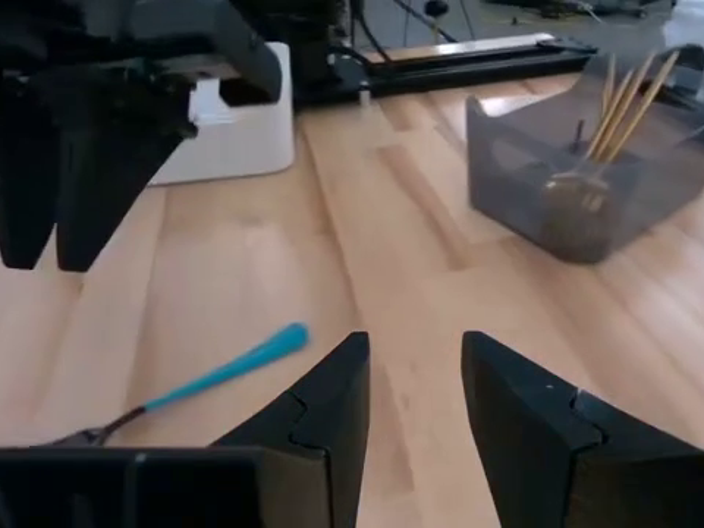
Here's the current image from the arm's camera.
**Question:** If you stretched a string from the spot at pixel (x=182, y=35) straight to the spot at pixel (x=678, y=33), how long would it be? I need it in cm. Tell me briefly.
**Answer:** ~231.2 centimetres

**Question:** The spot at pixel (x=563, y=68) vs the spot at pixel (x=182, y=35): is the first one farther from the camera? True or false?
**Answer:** True.

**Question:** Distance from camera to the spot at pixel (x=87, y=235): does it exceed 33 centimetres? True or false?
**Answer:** False.

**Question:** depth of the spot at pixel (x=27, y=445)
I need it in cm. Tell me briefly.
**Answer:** 25.8 centimetres.

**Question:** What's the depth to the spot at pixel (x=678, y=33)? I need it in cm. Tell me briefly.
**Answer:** 182.1 centimetres from the camera.

